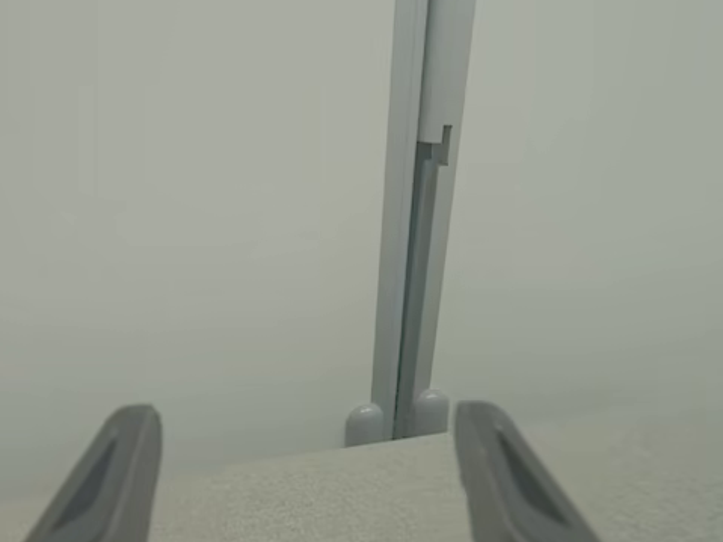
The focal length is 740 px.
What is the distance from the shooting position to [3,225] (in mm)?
548

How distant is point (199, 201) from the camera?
1.988 ft

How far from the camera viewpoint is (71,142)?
0.56 meters

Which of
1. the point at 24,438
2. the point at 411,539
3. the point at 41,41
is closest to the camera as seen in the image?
the point at 411,539

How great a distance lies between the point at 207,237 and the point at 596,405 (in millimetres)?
498

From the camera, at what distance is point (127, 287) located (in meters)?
0.60

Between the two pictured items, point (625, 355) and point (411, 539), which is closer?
point (411, 539)

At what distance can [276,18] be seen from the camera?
0.59 meters

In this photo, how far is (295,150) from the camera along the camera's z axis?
0.63 meters

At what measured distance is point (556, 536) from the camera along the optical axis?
80 mm

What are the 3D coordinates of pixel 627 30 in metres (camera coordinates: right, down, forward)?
(0.244, -0.219, 0.723)

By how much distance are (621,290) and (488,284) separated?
6.46 inches

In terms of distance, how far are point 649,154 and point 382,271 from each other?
302 millimetres

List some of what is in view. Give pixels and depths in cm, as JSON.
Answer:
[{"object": "grey metal post", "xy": [423, 97], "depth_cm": 67.4}]

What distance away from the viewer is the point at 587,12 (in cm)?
70.4

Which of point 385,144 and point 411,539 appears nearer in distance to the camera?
point 411,539

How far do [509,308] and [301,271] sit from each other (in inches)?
9.35

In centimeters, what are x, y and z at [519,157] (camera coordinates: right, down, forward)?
(14.9, -10.5, 72.3)
